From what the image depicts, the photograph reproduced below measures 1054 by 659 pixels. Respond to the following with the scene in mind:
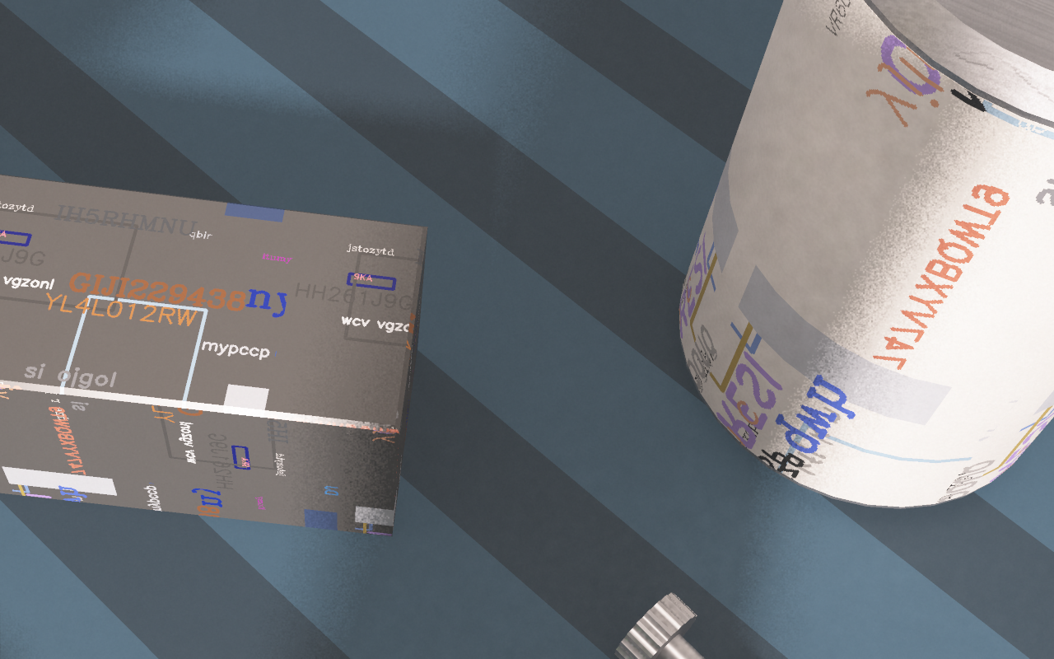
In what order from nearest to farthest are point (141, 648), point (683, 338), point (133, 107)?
1. point (141, 648)
2. point (683, 338)
3. point (133, 107)

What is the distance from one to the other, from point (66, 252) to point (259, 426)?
0.144 feet

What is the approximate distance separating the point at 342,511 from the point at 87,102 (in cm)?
11.4

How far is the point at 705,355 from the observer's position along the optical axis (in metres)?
0.26

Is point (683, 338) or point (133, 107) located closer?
point (683, 338)

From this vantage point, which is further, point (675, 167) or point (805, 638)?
point (675, 167)

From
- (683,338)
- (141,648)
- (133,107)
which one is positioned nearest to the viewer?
(141,648)

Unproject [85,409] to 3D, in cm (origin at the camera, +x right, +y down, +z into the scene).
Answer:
(-6.8, 1.2, 21.4)

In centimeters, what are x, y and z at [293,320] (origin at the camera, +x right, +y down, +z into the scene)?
(-3.7, -0.1, 22.2)

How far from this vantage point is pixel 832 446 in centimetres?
24.2

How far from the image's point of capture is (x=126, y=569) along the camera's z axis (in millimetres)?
237

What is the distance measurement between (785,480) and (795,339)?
0.04m

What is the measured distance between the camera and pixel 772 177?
21.6cm

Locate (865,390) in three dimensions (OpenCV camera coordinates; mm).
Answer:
(55, 10, 227)

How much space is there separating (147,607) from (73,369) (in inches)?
1.82

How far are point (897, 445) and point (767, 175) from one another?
2.13 inches

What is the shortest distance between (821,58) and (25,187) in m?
0.13

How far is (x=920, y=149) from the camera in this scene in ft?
0.61

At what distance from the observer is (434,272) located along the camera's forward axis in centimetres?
27.8

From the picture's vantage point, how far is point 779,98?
210mm

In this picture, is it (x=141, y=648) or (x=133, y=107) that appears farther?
(x=133, y=107)

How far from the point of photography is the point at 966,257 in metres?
0.19

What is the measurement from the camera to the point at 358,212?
0.28 metres
